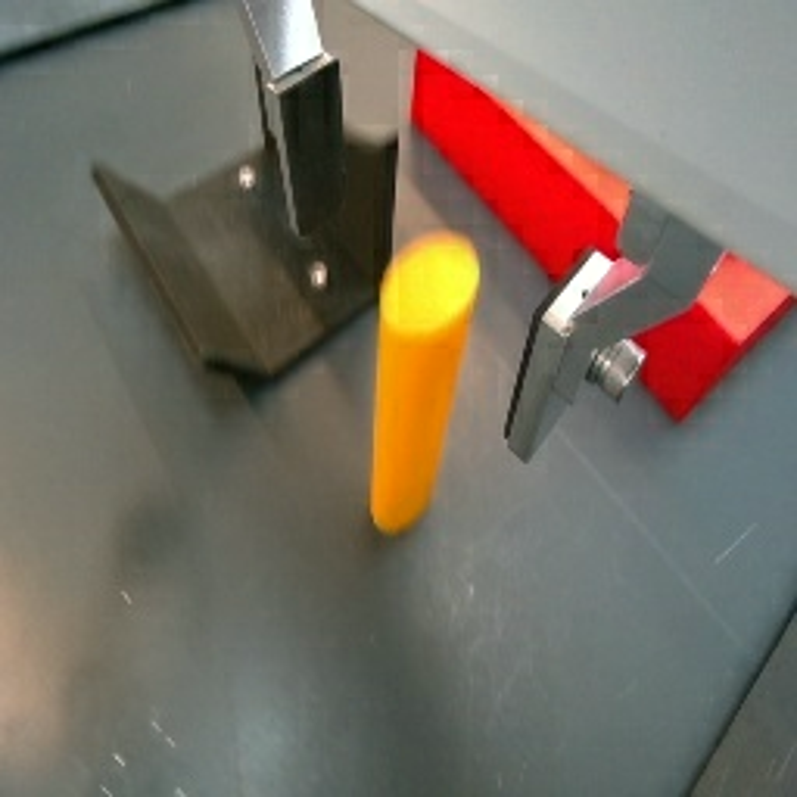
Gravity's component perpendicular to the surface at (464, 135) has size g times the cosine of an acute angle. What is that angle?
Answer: 88°
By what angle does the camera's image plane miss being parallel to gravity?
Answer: 56°
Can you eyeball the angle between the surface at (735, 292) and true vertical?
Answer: 90°
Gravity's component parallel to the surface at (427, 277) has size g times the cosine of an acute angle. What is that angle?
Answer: 89°
